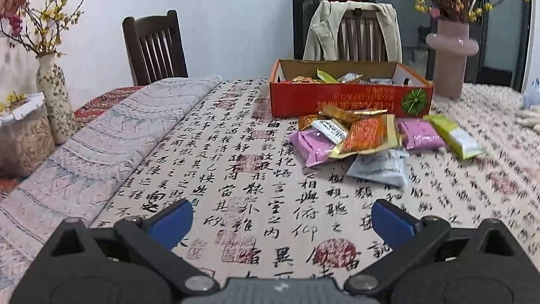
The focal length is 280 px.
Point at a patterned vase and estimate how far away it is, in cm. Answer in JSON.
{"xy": [50, 77], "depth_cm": 40.7}
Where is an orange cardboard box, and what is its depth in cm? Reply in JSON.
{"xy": [409, 96], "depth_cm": 50.2}
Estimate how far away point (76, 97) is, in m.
0.625
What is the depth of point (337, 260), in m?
0.238
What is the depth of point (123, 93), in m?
0.745
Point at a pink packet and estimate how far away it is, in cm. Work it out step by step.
Position in the image: (311, 143)
Edge pixels: (298, 154), (325, 136)
Apparent size = sqrt((325 - 298)^2 + (154 - 136)^2) = 32 px
Actual size: about 4.8 cm
Distance = focal length * actual size / apparent size = 280 * 4.8 / 32 = 42.0 cm
